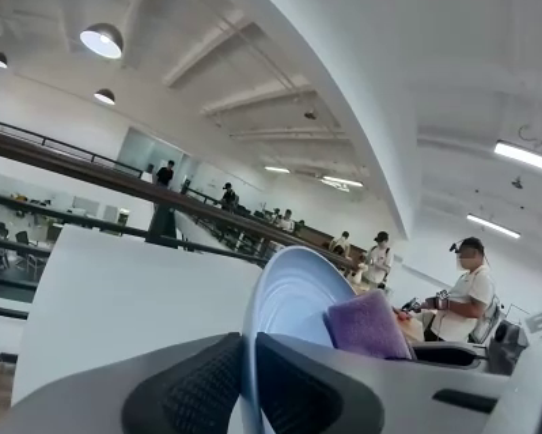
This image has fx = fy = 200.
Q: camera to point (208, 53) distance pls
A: 3.62 m
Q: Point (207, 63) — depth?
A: 3.94 m
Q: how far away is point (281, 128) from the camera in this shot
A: 5.57 m
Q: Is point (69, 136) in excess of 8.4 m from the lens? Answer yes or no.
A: no
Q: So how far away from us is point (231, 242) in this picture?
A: 4.93 m
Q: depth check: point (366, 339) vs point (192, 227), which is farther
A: point (192, 227)
